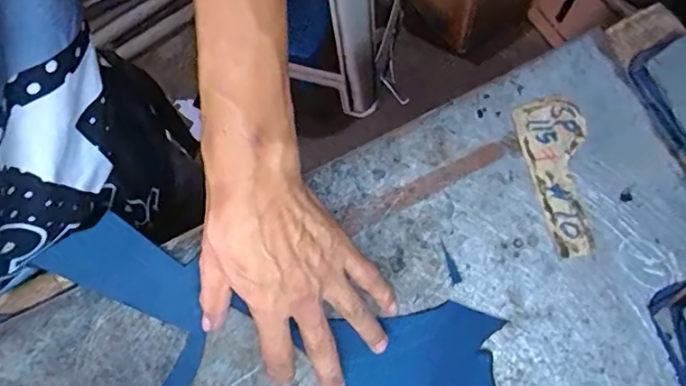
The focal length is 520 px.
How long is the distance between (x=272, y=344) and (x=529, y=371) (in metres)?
0.192

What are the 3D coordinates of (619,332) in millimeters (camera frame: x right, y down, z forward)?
(206, 104, 390)

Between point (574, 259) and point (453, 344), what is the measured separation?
4.57 inches

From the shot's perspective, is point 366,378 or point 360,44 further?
point 360,44

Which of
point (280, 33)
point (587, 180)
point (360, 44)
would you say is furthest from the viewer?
point (360, 44)

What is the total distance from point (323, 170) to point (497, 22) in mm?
1357

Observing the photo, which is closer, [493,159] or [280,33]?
[280,33]

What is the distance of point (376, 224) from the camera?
41.1cm

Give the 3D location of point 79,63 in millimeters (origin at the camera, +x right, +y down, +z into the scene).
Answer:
(-148, -73, 294)

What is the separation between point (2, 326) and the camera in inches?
14.80

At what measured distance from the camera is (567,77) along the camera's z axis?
17.49 inches

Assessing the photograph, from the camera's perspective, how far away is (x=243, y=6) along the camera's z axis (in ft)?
0.944

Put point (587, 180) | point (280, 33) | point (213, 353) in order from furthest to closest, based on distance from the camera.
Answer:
point (587, 180) > point (213, 353) > point (280, 33)

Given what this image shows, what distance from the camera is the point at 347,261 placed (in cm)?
34.3

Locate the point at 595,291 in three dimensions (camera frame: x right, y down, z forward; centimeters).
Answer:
(19.2, 7.5, 39.9)

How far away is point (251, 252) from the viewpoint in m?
0.314

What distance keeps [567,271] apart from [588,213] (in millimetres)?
51

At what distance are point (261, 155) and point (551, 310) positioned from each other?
0.250 meters

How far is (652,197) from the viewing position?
0.415m

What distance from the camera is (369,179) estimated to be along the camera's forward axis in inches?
16.49

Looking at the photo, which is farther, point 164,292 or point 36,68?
point 164,292

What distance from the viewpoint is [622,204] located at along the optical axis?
416 millimetres

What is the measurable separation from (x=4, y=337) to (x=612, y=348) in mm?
441
